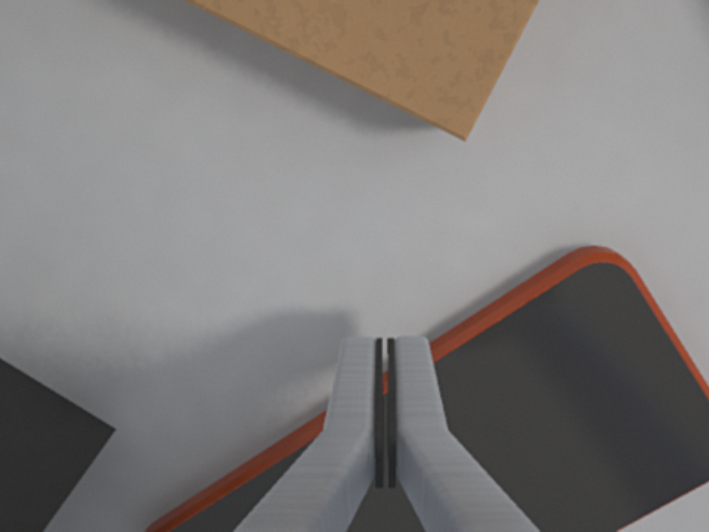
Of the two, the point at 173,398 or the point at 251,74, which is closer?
the point at 251,74

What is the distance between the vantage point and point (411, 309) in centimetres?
15.0

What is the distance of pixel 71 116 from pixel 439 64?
8.4cm

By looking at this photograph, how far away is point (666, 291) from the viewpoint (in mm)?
146

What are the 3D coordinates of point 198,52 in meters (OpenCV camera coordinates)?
(-0.033, -0.046, 0.133)

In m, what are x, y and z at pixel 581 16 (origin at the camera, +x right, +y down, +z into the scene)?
(0.048, -0.053, 0.127)

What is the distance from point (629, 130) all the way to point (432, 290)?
5.8cm

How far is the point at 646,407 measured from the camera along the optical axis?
0.147 meters

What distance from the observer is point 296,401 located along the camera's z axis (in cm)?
16.0

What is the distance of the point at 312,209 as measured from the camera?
5.64 inches

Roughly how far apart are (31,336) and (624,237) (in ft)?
0.485

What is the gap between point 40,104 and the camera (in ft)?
0.454

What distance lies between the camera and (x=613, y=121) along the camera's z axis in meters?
0.133

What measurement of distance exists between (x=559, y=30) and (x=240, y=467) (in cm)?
13.3

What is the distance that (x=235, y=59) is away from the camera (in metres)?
0.133

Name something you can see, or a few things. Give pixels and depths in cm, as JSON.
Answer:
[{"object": "phone", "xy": [539, 411], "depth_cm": 14.9}]
